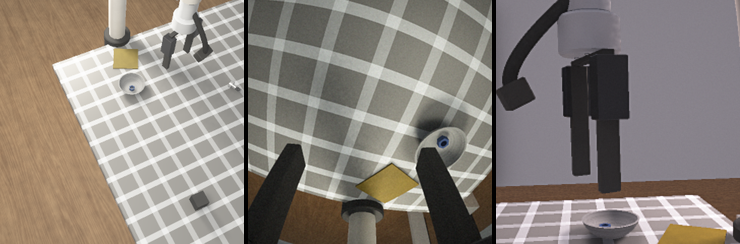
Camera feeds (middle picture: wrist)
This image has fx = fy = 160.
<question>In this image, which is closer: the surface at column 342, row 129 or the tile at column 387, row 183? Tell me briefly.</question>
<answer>That's the surface at column 342, row 129.</answer>
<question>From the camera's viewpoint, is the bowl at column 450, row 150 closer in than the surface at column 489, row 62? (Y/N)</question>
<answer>N</answer>
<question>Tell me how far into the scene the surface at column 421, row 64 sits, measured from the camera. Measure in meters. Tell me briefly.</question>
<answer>Looks like 0.173 metres.</answer>
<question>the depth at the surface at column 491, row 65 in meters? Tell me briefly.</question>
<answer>The surface at column 491, row 65 sits about 0.171 metres away.</answer>
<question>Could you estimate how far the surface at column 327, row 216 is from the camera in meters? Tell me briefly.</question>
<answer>2.038 metres or so.</answer>
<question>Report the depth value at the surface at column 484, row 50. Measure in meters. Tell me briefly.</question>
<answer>Roughly 0.162 metres from the viewpoint.</answer>
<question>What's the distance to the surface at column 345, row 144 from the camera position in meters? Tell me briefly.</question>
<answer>The camera is 0.225 metres from the surface at column 345, row 144.</answer>
